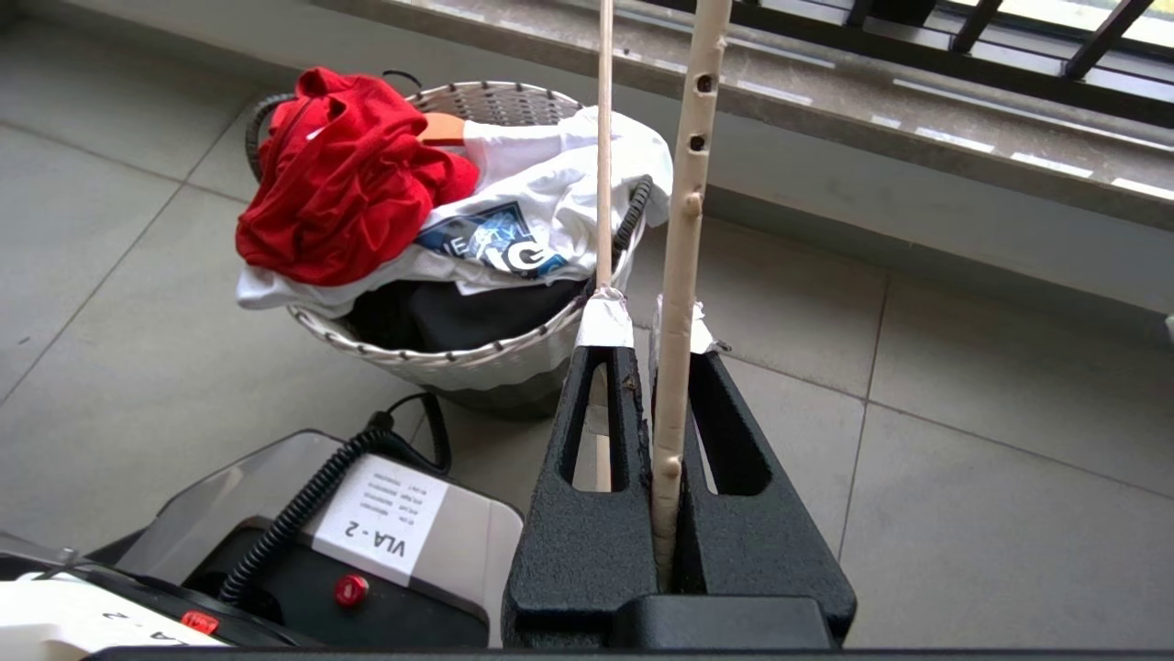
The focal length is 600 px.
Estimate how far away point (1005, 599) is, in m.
0.756
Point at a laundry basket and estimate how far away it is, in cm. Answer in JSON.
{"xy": [499, 377], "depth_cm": 59.7}
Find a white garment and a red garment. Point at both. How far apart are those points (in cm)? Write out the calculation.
White garment: pixel (503, 240), depth ≈ 58.9 cm
Red garment: pixel (356, 182), depth ≈ 52.1 cm
Offset across the image ≈ 12.6 cm
Depth offset = 58.9 - 52.1 = 6.8 cm
Distance = √(offset across the image² + depth offset²) = √(12.6² + 6.8²) = 14.3 cm
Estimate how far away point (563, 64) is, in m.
0.816
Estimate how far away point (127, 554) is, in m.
0.567
